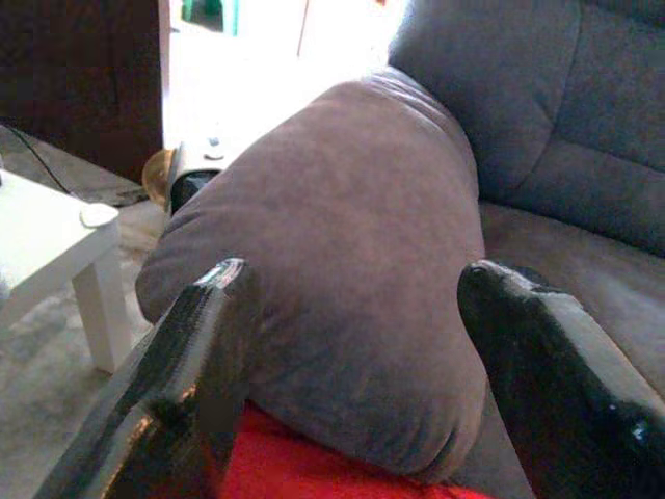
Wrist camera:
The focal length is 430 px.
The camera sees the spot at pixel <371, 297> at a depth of 25 cm.
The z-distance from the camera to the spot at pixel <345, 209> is 29 cm.
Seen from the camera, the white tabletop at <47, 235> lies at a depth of 53 cm.
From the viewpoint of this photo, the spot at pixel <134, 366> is 6 cm away.
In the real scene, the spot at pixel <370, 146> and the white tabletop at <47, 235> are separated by 43 cm, point to point.
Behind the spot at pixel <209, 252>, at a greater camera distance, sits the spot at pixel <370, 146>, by 13 cm.
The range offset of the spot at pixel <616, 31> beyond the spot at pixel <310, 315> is 36 cm.
